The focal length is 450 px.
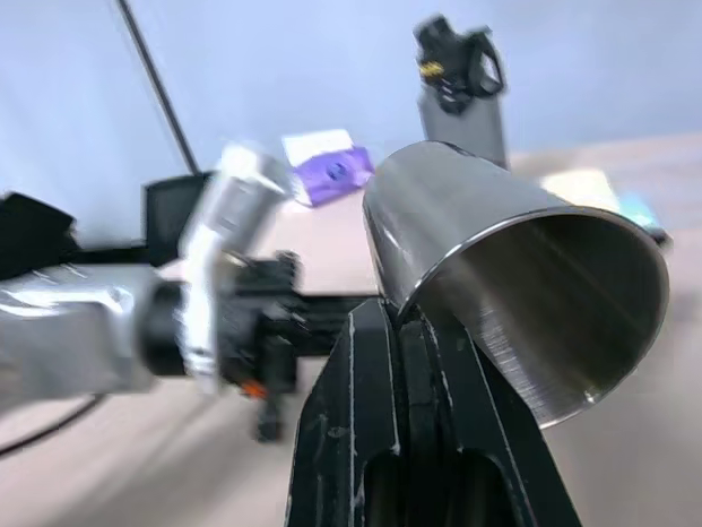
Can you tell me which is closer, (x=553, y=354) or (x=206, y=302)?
(x=553, y=354)

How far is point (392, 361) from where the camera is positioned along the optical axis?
0.07 meters

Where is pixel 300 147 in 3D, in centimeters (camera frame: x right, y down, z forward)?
(-8.5, -19.2, 73.9)

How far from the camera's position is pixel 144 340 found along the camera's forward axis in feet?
0.66

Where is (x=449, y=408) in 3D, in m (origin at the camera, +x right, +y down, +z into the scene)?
(0.014, 0.020, 0.061)

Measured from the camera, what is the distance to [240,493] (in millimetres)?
228

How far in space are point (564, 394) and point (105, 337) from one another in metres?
0.19

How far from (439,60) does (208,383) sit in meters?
0.38

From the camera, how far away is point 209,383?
0.20 m

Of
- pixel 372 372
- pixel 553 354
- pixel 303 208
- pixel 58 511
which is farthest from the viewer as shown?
pixel 303 208

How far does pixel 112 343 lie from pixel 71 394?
35mm

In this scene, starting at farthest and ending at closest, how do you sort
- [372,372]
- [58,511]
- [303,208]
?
[303,208] → [58,511] → [372,372]

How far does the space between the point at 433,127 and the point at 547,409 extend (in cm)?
41.6

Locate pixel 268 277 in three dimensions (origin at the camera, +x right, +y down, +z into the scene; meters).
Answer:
(-0.040, 0.007, 0.216)

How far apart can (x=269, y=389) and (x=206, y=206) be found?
0.289 ft

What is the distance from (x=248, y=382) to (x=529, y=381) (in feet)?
0.45

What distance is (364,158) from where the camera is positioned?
0.70 m

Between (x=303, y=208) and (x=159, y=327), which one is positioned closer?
(x=159, y=327)

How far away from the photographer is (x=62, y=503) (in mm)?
256

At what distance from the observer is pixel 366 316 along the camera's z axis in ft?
0.27

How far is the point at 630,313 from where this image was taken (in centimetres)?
9.1

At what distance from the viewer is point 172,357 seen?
204 millimetres
